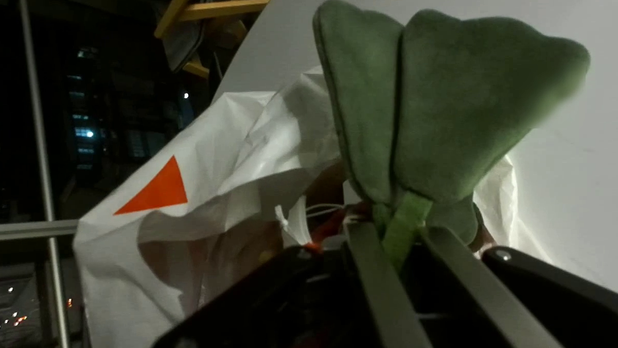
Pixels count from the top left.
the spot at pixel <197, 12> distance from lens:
154.0 cm.
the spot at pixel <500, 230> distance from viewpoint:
20.6 cm.
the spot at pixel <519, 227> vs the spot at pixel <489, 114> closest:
The spot at pixel <489, 114>.
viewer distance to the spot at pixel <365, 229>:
13.0 cm.
